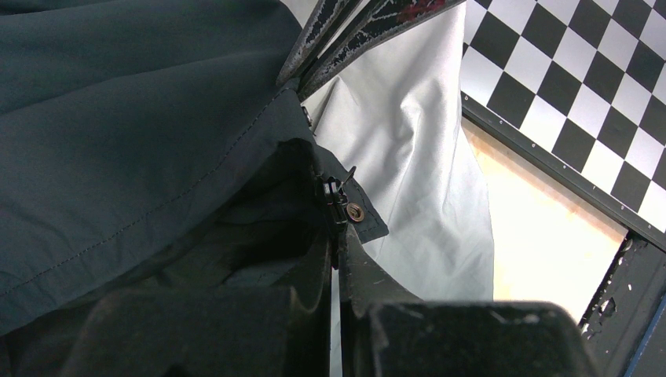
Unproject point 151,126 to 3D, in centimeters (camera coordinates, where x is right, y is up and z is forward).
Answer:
(-8.5, 2.8, 15.4)

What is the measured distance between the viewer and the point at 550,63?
0.285 metres

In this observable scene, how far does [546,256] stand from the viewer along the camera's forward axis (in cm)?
29.6

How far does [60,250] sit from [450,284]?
0.797 ft

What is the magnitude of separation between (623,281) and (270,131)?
37.2cm

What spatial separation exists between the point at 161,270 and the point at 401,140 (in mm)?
155

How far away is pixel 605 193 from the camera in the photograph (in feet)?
0.961

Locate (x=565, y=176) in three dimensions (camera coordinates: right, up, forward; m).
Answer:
(0.192, 0.010, 0.285)

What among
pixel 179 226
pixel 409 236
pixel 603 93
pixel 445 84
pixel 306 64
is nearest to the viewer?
pixel 306 64

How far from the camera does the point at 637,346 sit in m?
0.315

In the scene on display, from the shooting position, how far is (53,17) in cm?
15.8

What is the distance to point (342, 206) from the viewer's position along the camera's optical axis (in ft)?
0.415

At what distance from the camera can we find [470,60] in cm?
26.7

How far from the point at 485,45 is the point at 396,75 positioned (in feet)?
0.354

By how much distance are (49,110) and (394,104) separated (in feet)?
0.587

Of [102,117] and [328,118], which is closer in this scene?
[102,117]

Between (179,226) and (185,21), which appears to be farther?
(185,21)

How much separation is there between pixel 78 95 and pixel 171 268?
0.302 feet

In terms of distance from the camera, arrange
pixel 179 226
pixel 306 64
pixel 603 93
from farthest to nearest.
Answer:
1. pixel 603 93
2. pixel 179 226
3. pixel 306 64

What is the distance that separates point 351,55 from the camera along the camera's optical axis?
0.335 ft

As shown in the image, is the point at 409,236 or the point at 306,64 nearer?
the point at 306,64

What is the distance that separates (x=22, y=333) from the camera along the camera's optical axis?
18.4 centimetres

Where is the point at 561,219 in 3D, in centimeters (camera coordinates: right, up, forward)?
(19.9, -2.8, 30.1)
